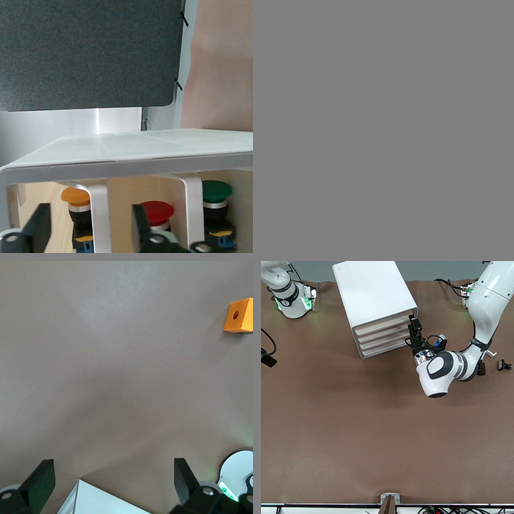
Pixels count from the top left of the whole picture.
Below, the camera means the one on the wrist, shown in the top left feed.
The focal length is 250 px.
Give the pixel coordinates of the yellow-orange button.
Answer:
(76, 196)

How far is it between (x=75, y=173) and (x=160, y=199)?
0.117 meters

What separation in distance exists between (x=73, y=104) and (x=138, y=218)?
2.624 meters

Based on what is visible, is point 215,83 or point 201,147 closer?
point 201,147

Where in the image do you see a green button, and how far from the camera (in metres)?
(218, 190), 0.256 metres

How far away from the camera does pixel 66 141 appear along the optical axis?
334 mm

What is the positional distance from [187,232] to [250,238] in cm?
9.0

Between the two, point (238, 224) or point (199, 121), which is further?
point (199, 121)

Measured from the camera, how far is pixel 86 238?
0.739ft

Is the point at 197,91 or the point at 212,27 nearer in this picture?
the point at 212,27

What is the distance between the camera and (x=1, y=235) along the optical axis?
115 mm

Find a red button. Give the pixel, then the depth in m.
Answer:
(156, 212), 0.227 m

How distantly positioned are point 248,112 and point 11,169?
13.33 inches

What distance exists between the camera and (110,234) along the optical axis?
0.166 metres

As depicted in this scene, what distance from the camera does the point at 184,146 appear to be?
21.2 cm

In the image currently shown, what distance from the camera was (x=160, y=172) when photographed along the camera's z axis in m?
0.164

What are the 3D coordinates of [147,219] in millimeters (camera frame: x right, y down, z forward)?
(11, 51, 137)

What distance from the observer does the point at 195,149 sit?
18.3cm

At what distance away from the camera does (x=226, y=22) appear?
430 millimetres

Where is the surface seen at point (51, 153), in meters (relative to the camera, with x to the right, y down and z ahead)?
(-0.062, 0.022, 0.202)
